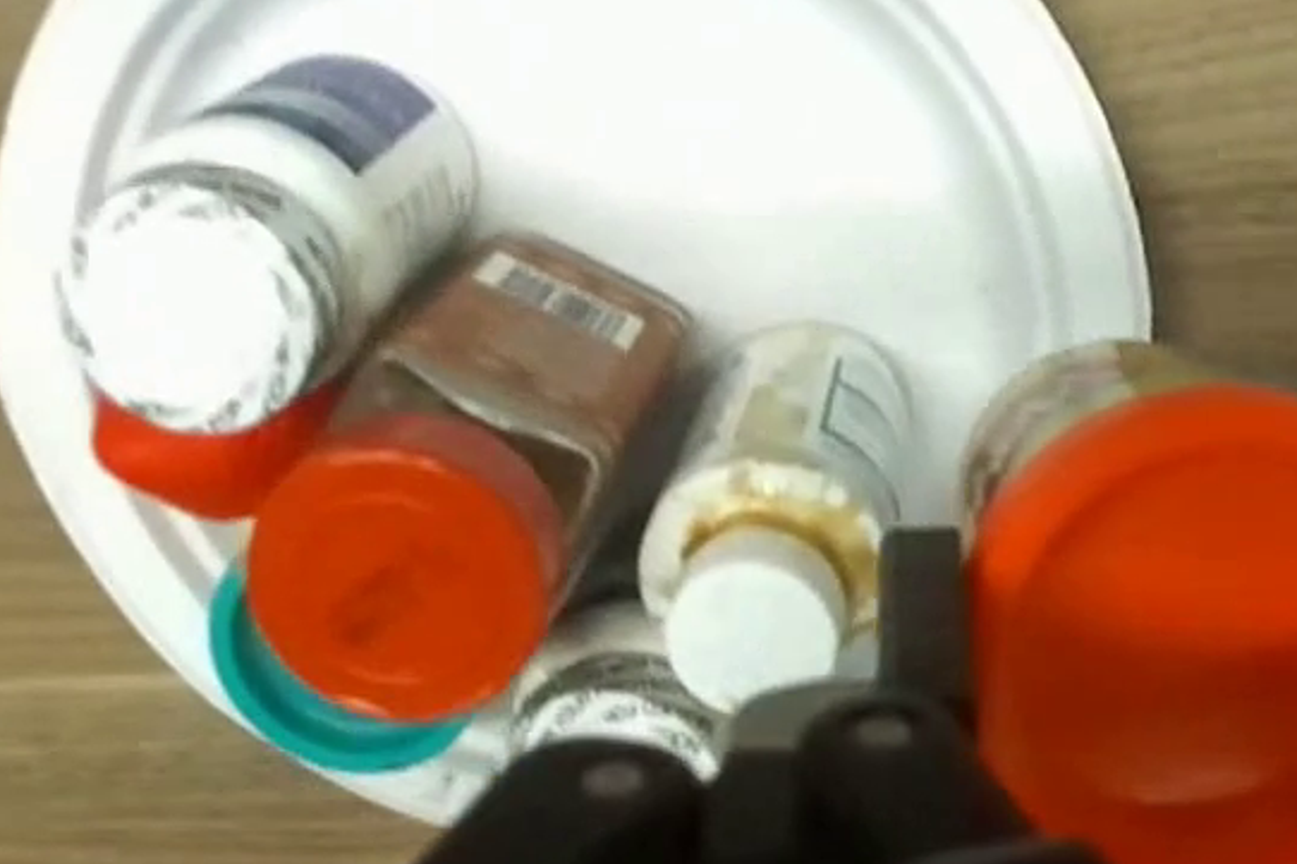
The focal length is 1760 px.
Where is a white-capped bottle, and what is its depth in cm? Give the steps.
Pixel: (259, 235)
Endpoints: (145, 144), (369, 332)
Size in pixels = sqrt((369 - 145)^2 + (332 - 144)^2) = 292 px
Real size: about 4.4 cm
Depth = focal length * real size / size in pixels = 1760 * 4.4 / 292 = 26.5 cm
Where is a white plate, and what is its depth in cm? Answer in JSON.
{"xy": [738, 44], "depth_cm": 32.7}
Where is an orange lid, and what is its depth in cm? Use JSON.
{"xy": [1216, 558], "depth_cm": 15.7}
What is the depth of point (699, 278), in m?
0.344
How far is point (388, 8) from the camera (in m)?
0.325
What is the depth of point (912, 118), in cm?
32.8
